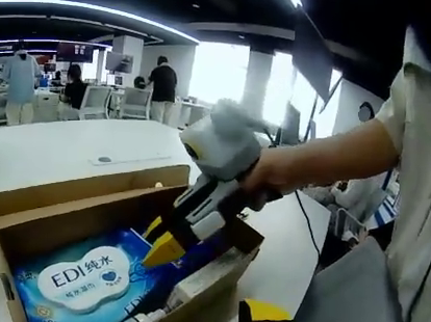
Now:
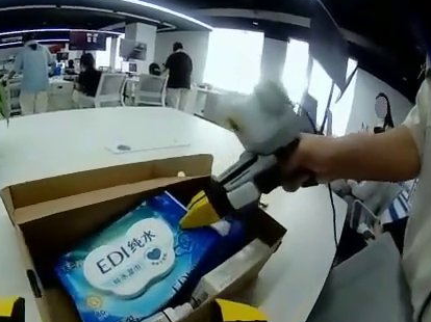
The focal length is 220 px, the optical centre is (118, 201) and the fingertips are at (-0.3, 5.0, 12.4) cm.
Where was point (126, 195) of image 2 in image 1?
[104, 204]
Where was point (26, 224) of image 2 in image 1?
[2, 230]
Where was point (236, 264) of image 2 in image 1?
[210, 273]
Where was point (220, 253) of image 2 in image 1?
[190, 265]
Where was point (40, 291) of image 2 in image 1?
[12, 294]
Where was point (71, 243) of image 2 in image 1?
[48, 251]
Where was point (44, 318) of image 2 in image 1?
[15, 319]
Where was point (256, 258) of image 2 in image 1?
[231, 266]
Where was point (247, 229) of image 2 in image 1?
[222, 238]
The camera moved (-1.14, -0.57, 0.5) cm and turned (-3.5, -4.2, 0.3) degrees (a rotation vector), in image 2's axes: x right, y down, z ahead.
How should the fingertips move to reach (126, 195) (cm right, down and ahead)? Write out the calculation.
In image 1: (104, 204)
Lens distortion: small
With the camera's turn undone = (104, 204) rotated by (3.5, 4.2, -0.3) degrees = (120, 191)
Disparity in x = 120 - 126 = -6 px, too small to triangulate
Depth by eye ~ 26.1 cm
Right of the camera = (x - centre x) * depth / focal length = (126 - 118) * 26.1 / 220 = 0.9 cm
Down from the camera = (y - centre y) * depth / focal length = (195 - 201) * 26.1 / 220 = -0.7 cm
Offset = (right, down, depth) - fingertips = (0.9, -0.7, 26.1) - (-0.3, 5.0, 12.4) = (1.2, -5.7, 13.7) cm
Between the fingers? no
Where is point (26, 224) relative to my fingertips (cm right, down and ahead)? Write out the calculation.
In image 1: (2, 230)
Lens distortion: too large to triangulate
Depth by eye ~ 20.9 cm
Right of the camera ~ -9.4 cm
Down from the camera ~ 2.4 cm
Offset = (right, down, depth) - fingertips = (-9.4, 2.4, 20.9) - (-0.3, 5.0, 12.4) = (-9.1, -2.6, 8.5) cm
Between the fingers? no
